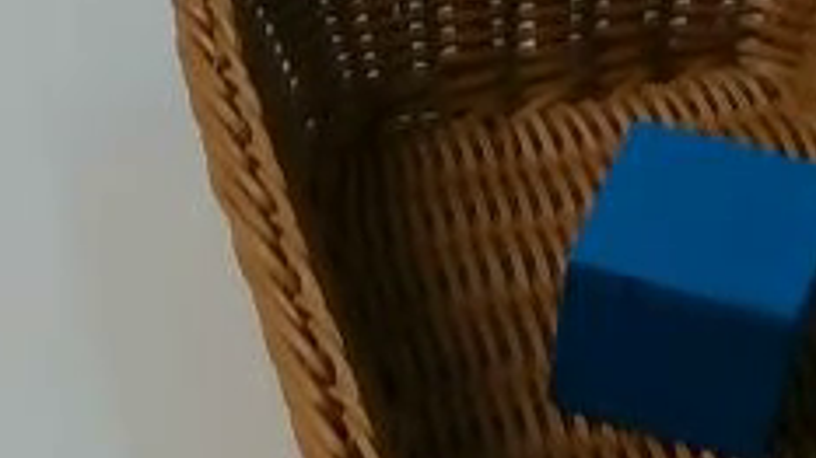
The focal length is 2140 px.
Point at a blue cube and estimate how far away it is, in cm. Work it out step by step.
Position in the image: (698, 263)
Edge pixels: (653, 431), (732, 145)
Span in the image = √((732 - 653)² + (431 - 145)²) = 297 px
Actual span ≈ 6.8 cm
Depth = focal length · actual span / span in the image = 2140 · 6.8 / 297 = 49.0 cm
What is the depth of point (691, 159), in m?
0.492
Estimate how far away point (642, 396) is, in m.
0.499
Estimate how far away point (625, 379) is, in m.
0.498
